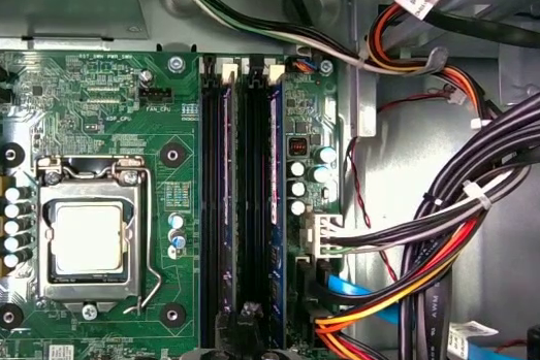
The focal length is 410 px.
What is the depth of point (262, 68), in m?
0.179
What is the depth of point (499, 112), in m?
0.165
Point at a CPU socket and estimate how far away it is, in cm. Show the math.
Position in the image: (90, 201)
Opposite edges: (90, 158), (90, 302)
Span in pixels = 302 − 158 = 144 px
True span ≈ 6.6 cm
Depth = focal length × true span / span in pixels = 410 × 6.6 / 144 = 18.8 cm
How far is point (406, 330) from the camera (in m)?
0.152
